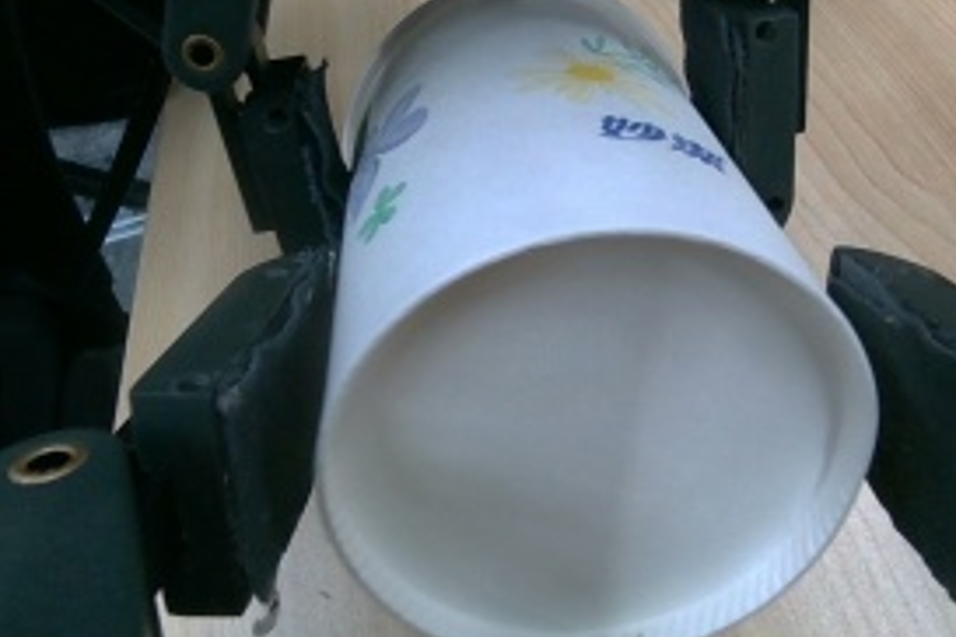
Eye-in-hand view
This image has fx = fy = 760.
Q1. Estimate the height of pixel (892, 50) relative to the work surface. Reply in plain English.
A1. Relative to the work surface, the height of pixel (892, 50) is 0.0 centimeters.

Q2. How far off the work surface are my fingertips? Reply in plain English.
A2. The fingertips are 9.1 centimeters off the work surface.

